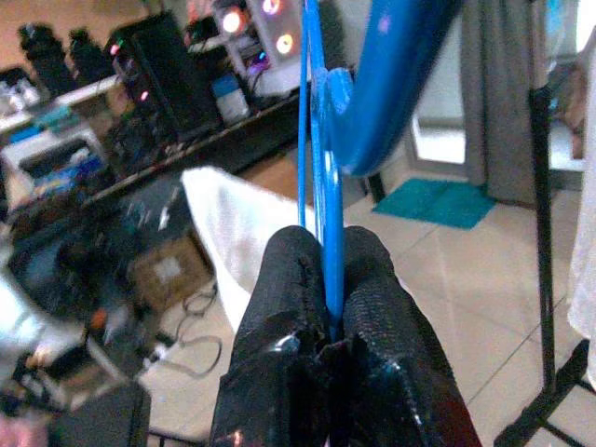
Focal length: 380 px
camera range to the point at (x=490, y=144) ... 48.9 in
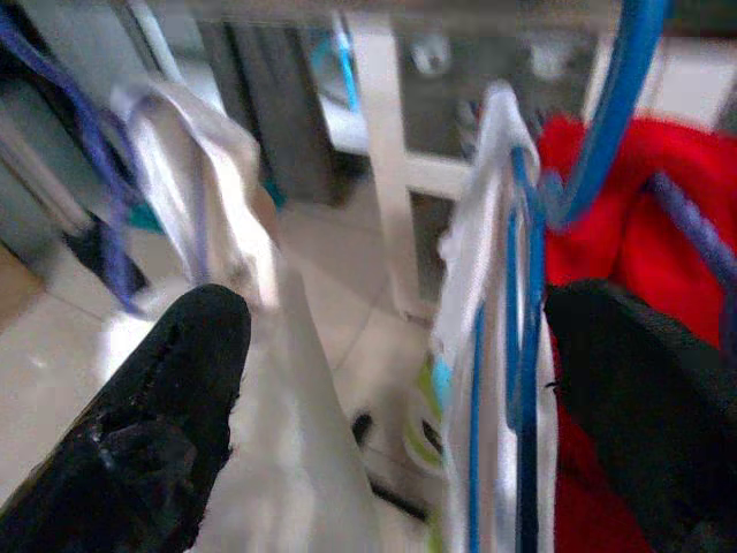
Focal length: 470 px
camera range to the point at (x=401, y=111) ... 27.2 in
